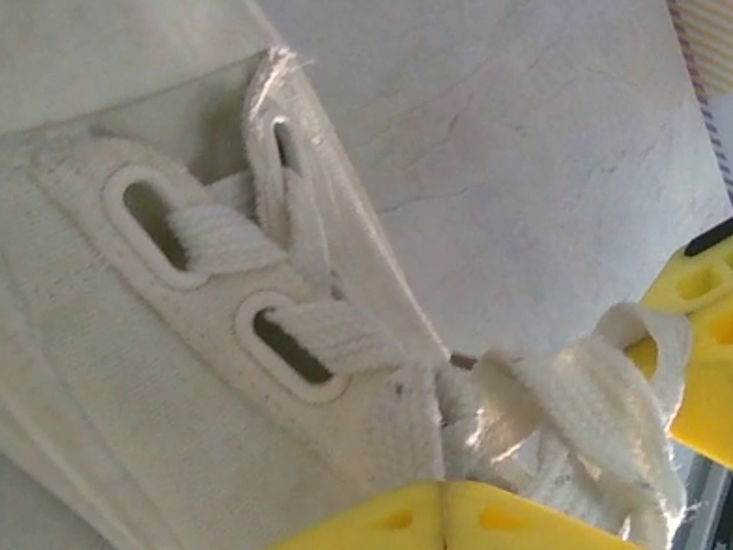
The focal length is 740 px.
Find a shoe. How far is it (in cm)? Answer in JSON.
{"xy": [120, 247], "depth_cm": 12.2}
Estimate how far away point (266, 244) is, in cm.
13.5
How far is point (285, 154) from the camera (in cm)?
15.6
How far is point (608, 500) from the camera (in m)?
0.117
